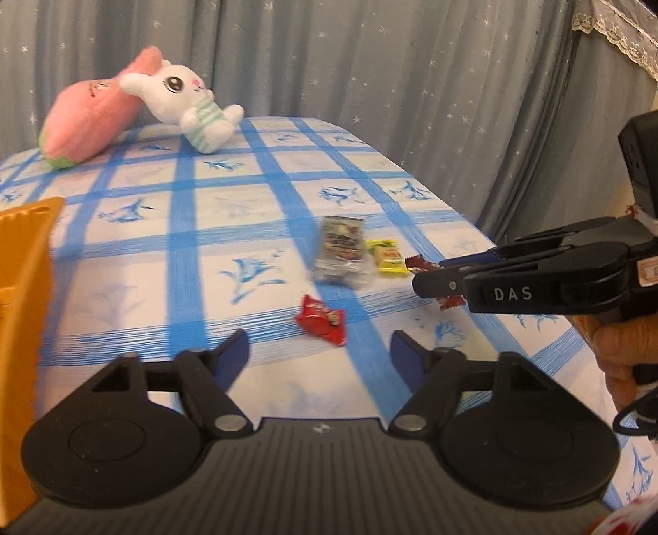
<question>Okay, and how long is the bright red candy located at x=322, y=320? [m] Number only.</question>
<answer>0.034</answer>
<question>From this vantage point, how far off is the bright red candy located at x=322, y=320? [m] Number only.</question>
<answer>0.205</answer>
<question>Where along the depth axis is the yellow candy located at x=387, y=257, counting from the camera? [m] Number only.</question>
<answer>0.270</answer>
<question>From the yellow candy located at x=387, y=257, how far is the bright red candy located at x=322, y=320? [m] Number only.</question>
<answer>0.097</answer>
